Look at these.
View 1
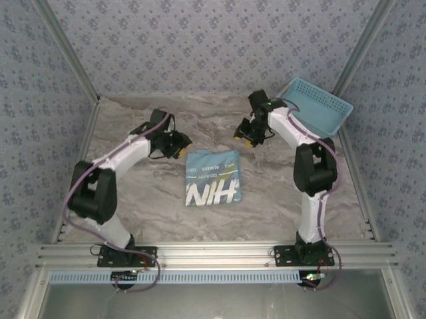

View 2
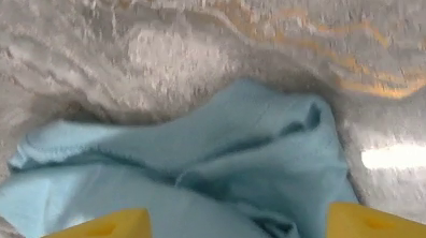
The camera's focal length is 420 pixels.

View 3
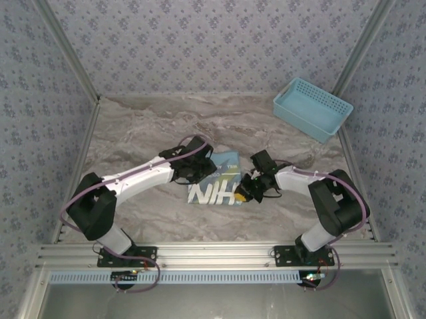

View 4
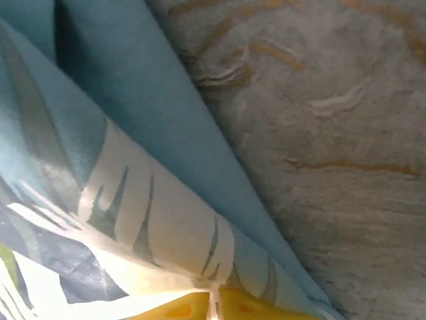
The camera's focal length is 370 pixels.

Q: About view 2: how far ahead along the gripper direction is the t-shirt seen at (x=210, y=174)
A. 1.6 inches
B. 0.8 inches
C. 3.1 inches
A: C
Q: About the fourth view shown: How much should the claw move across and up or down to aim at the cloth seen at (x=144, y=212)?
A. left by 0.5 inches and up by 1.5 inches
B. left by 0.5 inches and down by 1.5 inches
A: A
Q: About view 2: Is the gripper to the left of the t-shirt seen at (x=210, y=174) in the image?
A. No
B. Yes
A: A
